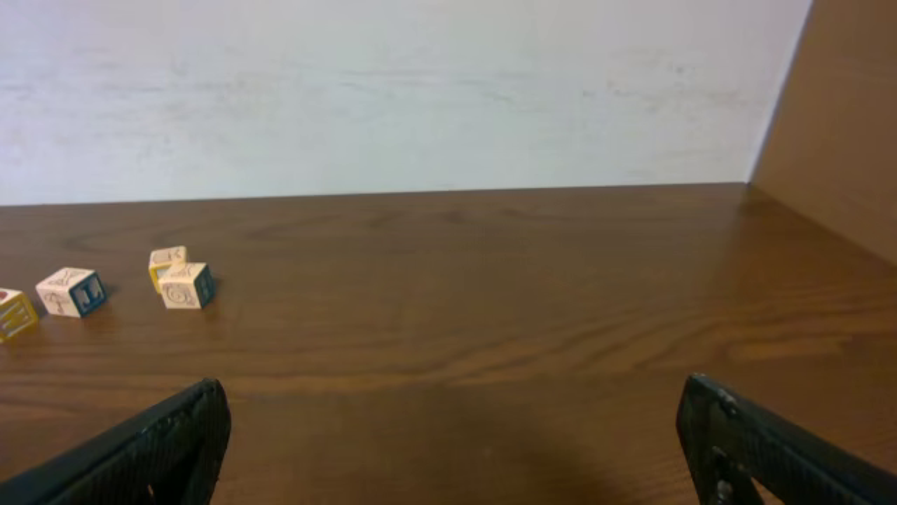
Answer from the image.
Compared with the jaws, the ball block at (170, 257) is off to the left.
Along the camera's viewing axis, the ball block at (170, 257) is sixteen inches out.
